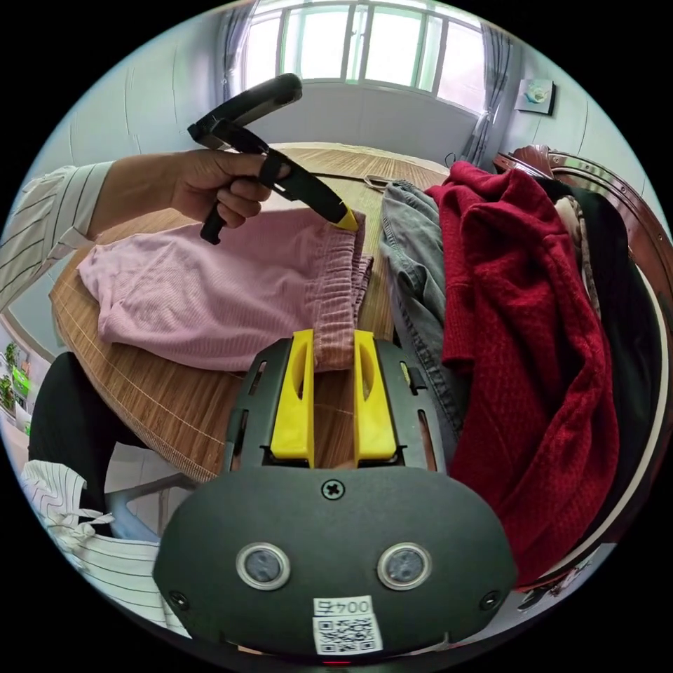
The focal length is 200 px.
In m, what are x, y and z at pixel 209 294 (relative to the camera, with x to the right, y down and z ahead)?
(-0.215, -0.080, 0.281)

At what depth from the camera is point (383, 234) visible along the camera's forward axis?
39.4 centimetres

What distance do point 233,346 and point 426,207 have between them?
1.378 feet

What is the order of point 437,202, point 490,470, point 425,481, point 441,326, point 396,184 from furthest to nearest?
point 396,184
point 437,202
point 441,326
point 490,470
point 425,481

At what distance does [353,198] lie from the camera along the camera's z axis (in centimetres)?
54.8

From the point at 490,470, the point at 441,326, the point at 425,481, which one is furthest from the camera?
the point at 441,326

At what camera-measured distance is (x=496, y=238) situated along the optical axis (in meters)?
0.168

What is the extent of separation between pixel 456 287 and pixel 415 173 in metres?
1.112

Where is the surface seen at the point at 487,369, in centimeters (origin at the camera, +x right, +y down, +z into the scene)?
(14.0, 2.6, 15.1)

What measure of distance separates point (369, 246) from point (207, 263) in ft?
1.123

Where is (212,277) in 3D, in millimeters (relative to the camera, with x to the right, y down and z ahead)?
(-221, -112, 291)

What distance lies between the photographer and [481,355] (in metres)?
0.160

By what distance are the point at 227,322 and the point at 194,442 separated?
175 millimetres

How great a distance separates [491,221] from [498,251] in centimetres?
3.6

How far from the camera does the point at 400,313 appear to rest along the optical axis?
28.2 cm

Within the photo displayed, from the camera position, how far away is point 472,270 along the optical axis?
0.612 ft

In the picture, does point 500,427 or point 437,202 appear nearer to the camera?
point 500,427

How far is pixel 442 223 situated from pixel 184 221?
732 millimetres

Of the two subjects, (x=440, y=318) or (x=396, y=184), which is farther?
(x=396, y=184)

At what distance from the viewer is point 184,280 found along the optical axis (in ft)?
0.992

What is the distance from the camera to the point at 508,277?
0.485ft

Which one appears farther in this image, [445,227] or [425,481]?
[445,227]

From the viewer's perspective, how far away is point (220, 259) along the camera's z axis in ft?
0.998
